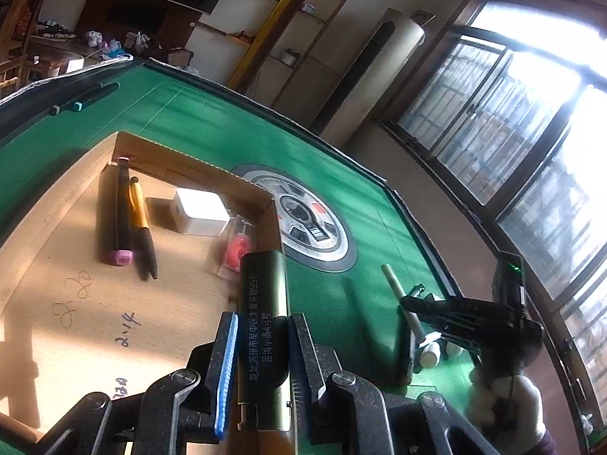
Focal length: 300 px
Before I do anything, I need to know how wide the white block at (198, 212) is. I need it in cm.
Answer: 6.0 cm.
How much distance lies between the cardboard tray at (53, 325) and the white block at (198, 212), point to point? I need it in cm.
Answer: 17.0 cm.
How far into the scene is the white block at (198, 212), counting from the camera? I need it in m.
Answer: 0.282 m.
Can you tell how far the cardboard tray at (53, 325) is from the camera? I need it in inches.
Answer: 6.1 in.
